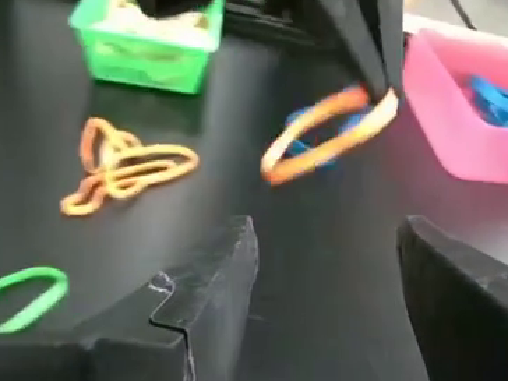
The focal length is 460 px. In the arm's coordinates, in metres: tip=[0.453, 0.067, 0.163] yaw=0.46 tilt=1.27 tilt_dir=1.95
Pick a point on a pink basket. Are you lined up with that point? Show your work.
Pink basket: at (486, 152)
Spot straight below the gripper: below the image
Error right in the image ~ 0.191 m
Error up in the image ~ 0.238 m
Image right, in the arm's axes = (cos(yaw), sin(yaw)) = (cos(0.46), sin(0.46)) = (0.896, 0.444)
Image up, in the arm's axes = (-sin(yaw), cos(yaw)) = (-0.444, 0.896)
Move = error right * image right + error up * image up = 0.191 * (0.896, 0.444) + 0.238 * (-0.444, 0.896) = (0.065, 0.298) m
New position = tip + move = (0.453, 0.067) + (0.065, 0.298) = (0.518, 0.365) m
Length of the move = sqrt(0.065**2 + 0.298**2) = 0.305 m
Lined up (within 0.02 m)? 0.305 >= 0.02, so no
